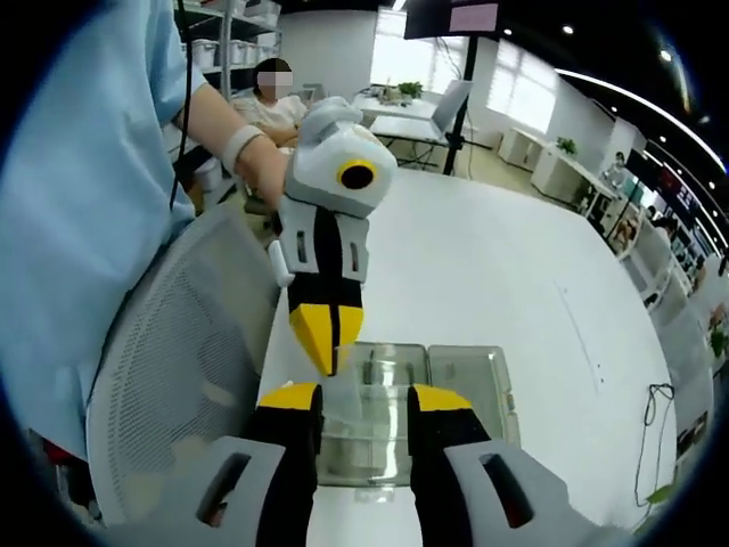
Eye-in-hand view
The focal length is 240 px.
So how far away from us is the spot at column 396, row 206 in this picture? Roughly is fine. About 55 centimeters.
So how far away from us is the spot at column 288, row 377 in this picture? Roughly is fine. About 27 centimeters.
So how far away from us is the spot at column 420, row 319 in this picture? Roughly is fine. About 34 centimeters.
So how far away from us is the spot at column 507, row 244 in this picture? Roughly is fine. About 50 centimeters.
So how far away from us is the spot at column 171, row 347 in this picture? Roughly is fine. About 20 centimeters.
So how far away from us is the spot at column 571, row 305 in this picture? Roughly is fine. About 39 centimeters.
